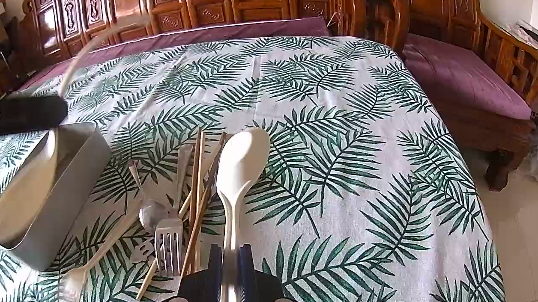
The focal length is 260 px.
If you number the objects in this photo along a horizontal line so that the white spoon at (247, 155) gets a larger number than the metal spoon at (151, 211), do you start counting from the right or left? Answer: left
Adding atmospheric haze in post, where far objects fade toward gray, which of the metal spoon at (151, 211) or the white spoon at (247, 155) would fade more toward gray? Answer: the metal spoon
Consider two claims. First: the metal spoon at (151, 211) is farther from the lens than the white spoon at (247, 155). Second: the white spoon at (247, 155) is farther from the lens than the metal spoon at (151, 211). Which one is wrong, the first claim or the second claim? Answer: the second claim
